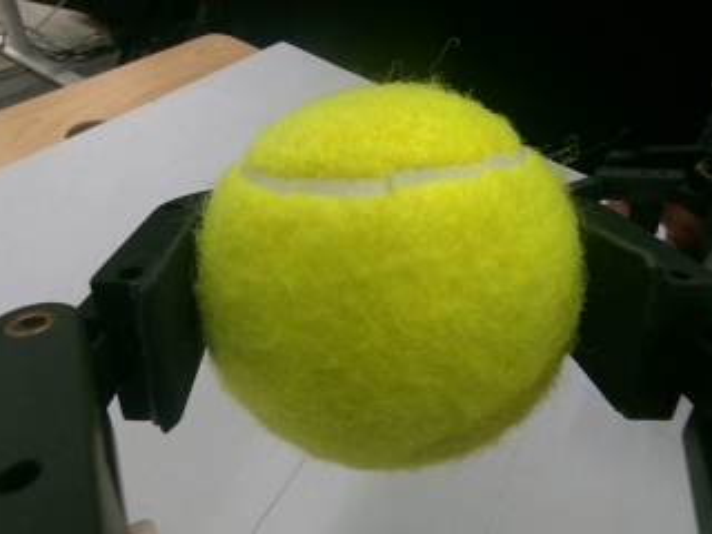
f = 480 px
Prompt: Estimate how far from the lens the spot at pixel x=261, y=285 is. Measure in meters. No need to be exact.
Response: Somewhere near 0.07 m.

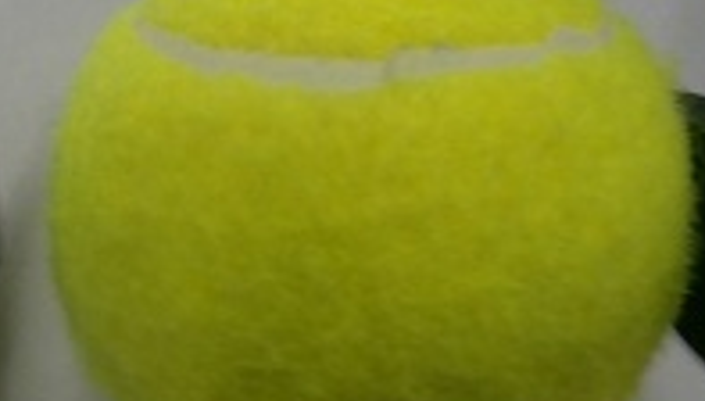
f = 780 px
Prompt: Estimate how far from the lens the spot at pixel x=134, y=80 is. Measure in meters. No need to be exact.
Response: Somewhere near 0.07 m.

